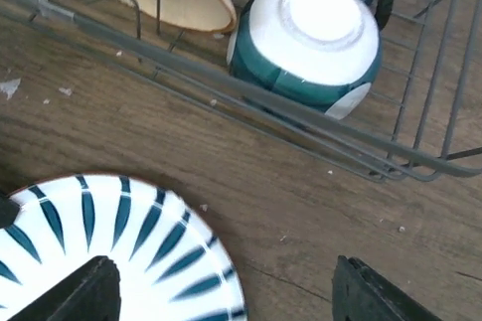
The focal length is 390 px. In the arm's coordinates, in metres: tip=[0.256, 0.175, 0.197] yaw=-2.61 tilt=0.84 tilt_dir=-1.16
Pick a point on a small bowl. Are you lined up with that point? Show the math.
Small bowl: at (305, 42)
Where the gripper would land if it went straight down: (192, 294)
Gap right in the picture: about 0.065 m
Gap up in the picture: about 0.152 m
Picture right, in the arm's axes = (cos(yaw), sin(yaw)) = (cos(-2.61), sin(-2.61)) = (-0.862, -0.507)
Picture up, in the arm's axes = (-sin(yaw), cos(yaw)) = (0.507, -0.862)
Move = gap right * picture right + gap up * picture up = 0.065 * (-0.862, -0.507) + 0.152 * (0.507, -0.862) = (0.021, -0.164) m
New position = tip + move = (0.256, 0.175) + (0.021, -0.164) = (0.277, 0.011) m
Distance to move = sqrt(0.021^2 + (-0.164)^2) = 0.165 m
Lined up (within 0.02 m)? 0.165 >= 0.02, so no
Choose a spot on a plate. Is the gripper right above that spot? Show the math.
Plate: at (184, 314)
Where the gripper would land if it went straight down: (192, 294)
Gap right in the picture: about -0.005 m
Gap up in the picture: about -0.012 m
Picture right, in the arm's axes = (cos(yaw), sin(yaw)) = (cos(-2.61), sin(-2.61)) = (-0.862, -0.507)
Picture up, in the arm's axes = (-sin(yaw), cos(yaw)) = (0.507, -0.862)
Move = gap right * picture right + gap up * picture up = -0.005 * (-0.862, -0.507) + (-0.012) * (0.507, -0.862) = (-0.002, 0.013) m
New position = tip + move = (0.256, 0.175) + (-0.002, 0.013) = (0.254, 0.188) m
Distance to move = sqrt((-0.002)^2 + 0.013^2) = 0.013 m
Lined up (within 0.02 m)? 0.013 < 0.02, so yes
